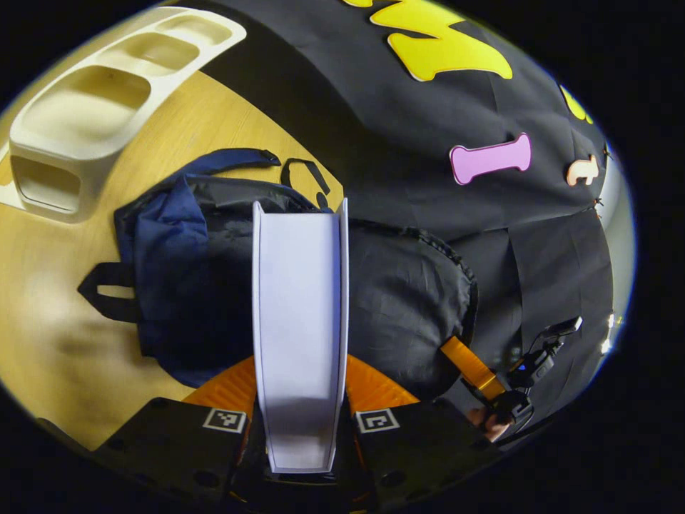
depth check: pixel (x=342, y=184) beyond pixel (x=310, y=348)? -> Yes
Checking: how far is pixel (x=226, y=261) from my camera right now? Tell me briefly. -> Depth: 8.5 in.
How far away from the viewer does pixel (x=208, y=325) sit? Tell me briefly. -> About 7.4 in.
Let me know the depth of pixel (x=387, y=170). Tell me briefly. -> 22.1 in or so.
